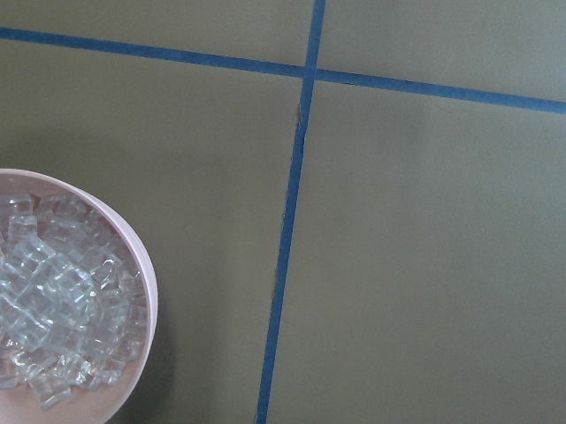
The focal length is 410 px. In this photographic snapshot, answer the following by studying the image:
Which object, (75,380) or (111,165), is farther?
(111,165)

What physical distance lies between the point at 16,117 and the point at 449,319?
436 millimetres

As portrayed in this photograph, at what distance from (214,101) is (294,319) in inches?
8.33

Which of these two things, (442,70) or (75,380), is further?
(442,70)

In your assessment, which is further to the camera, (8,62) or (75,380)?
(8,62)

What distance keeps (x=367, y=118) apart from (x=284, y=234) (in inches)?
5.05

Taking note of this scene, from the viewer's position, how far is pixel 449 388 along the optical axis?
378 millimetres

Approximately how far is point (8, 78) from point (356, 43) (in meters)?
0.316

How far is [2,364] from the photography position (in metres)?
0.310

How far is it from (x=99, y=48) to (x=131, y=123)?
0.238 ft

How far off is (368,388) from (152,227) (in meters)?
0.248

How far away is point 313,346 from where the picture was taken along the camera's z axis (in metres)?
0.377

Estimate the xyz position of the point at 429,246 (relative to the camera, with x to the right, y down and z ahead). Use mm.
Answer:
(132, 32, 372)

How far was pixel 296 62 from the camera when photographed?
365mm

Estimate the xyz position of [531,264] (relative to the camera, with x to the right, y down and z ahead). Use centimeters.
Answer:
(22.6, 4.9, 37.2)

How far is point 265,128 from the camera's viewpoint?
368 mm

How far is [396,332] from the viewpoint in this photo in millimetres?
376

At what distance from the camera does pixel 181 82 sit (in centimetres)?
36.7

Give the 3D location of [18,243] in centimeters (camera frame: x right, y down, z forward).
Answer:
(-20.5, 2.5, 31.4)

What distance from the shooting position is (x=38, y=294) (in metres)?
0.312

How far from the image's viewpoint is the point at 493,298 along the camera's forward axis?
14.72 inches
